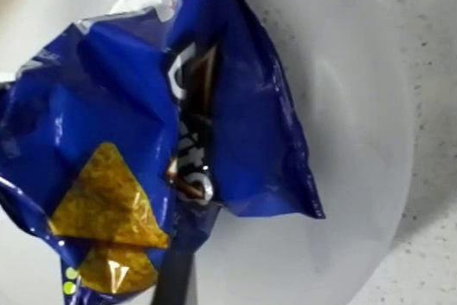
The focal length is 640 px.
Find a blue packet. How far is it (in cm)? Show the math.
Position in the image: (139, 133)
Opposite edges: (7, 212), (277, 56)
Size in the image = sqrt((277 - 7)^2 + (212 - 56)^2) = 312 px
True size ≈ 10.3 cm
Distance = focal length * true size / size in the image = 640 * 10.3 / 312 = 21.1 cm
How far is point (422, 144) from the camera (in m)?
0.294
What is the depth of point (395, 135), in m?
0.224
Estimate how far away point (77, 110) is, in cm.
19.6
